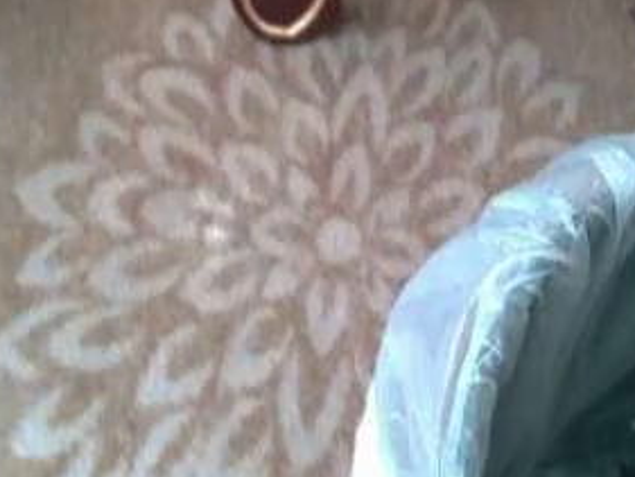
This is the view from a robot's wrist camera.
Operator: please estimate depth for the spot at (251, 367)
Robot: 0.498 m
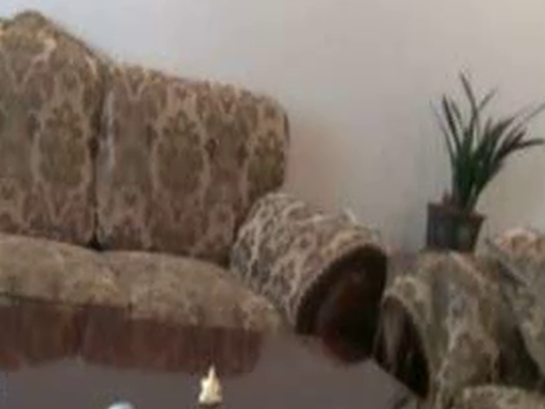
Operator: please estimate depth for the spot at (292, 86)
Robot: 3.027 m
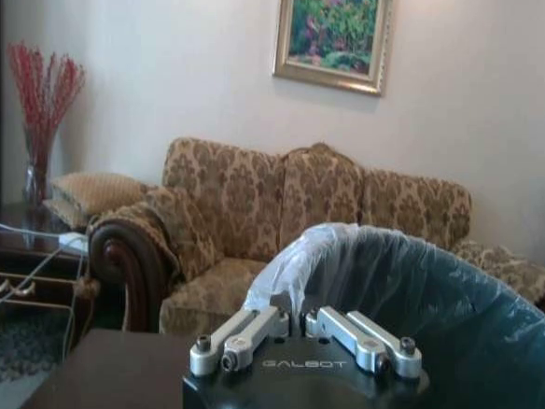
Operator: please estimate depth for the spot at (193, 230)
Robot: 1.506 m
